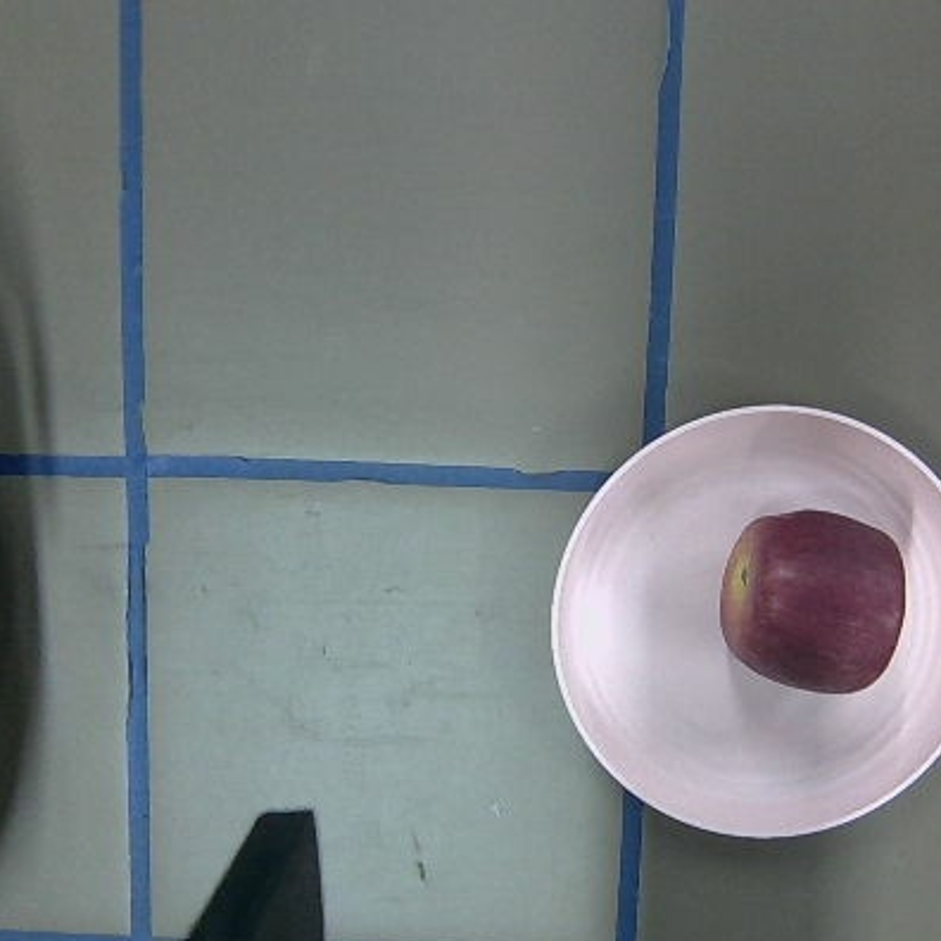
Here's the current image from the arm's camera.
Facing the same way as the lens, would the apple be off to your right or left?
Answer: Right
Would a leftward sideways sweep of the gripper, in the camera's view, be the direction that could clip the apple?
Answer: No
